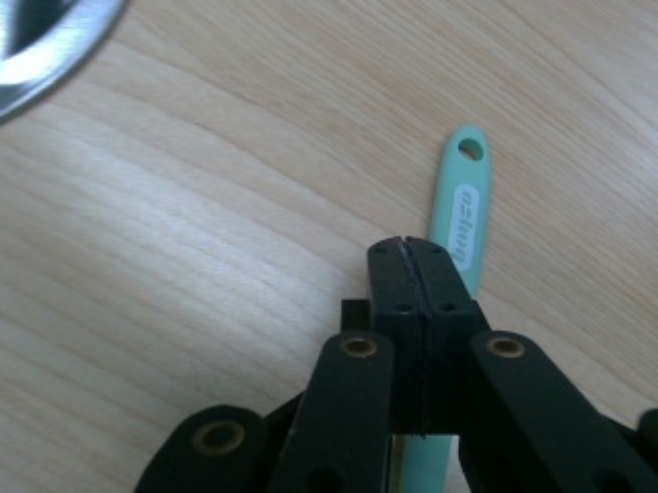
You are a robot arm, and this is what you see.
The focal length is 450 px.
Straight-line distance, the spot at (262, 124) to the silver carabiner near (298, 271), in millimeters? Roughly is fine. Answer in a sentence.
I can't find the silver carabiner in this picture.

camera to the mint-green handle near (463, 200) distance pls
(in millimeters) Roughly is fine. Tell me briefly.
Approximately 124 mm.

